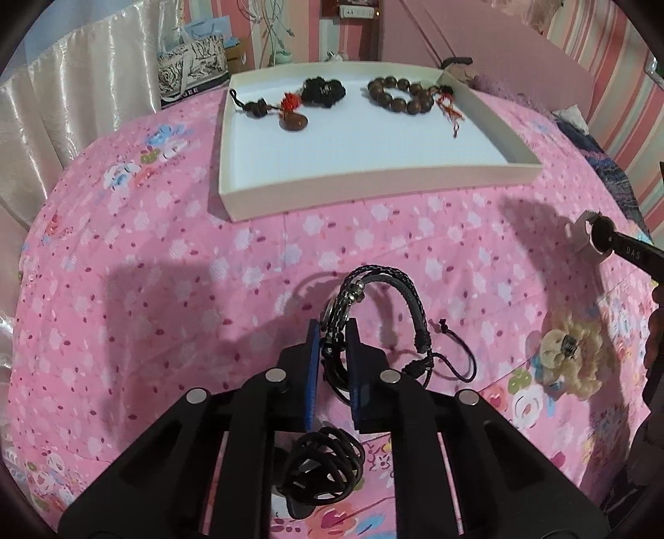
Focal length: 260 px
I need to know: is point (x=357, y=232) nearer the camera than point (x=230, y=59) is?
Answer: Yes
Tell me how far into the scene point (x=373, y=95) sits, measured from the camera. I need it in meters.
Answer: 0.27 m from the camera.
Estimate how far point (x=230, y=59) lies from point (x=373, y=95) in the physical scene. I need it in meters.
Answer: Straight line: 0.70 m.
Determine whether point (x=340, y=127) is positioned at a distance of less than 0.1 m from the camera.
Answer: No
